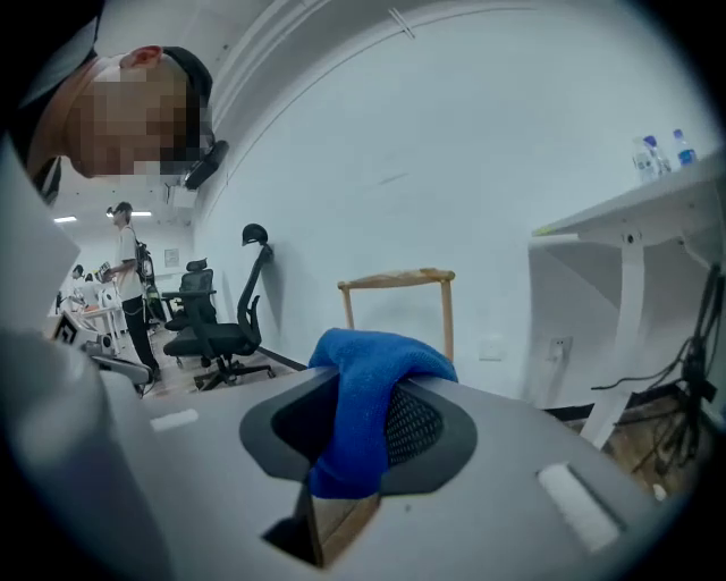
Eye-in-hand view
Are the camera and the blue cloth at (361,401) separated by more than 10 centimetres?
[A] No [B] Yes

A

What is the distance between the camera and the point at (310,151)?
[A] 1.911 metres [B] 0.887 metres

B

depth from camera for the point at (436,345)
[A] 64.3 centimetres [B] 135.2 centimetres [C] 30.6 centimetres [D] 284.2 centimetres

A

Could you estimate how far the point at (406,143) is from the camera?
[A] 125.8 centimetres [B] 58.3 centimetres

B

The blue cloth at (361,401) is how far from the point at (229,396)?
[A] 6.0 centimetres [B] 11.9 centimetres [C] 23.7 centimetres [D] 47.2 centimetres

A

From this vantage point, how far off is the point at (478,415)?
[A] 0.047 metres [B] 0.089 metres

A

